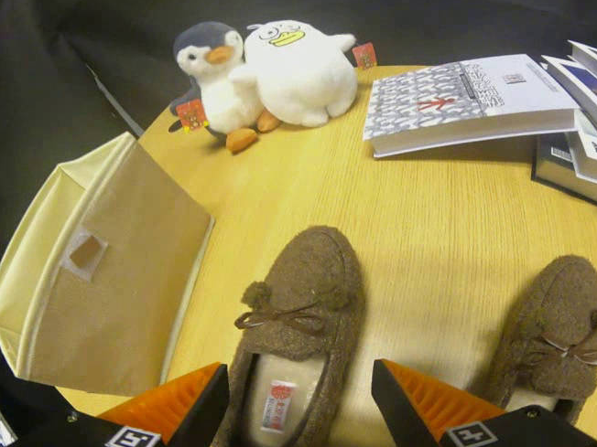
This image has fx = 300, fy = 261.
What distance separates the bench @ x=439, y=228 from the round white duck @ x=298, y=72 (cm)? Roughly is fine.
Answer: 28 centimeters
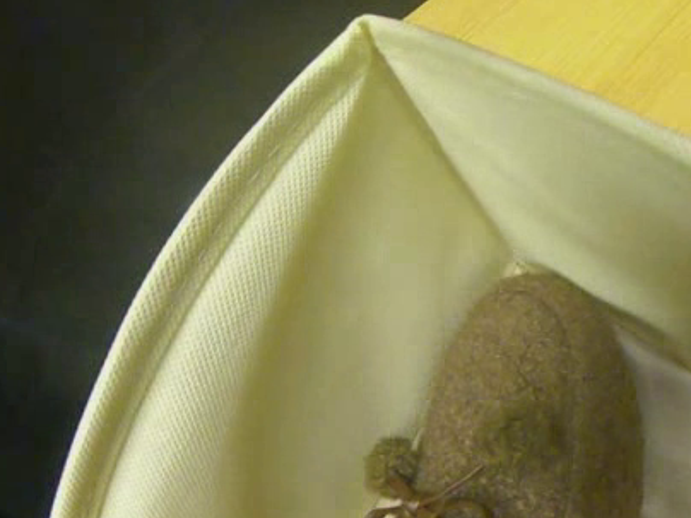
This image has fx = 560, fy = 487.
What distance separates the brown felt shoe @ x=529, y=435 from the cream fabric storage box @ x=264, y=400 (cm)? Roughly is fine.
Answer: 7 centimeters
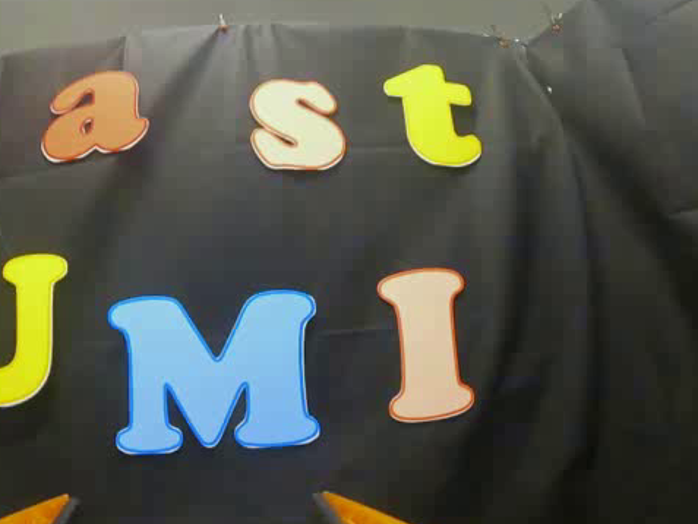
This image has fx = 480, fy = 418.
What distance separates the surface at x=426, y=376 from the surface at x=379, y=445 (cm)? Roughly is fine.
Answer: 15 centimeters
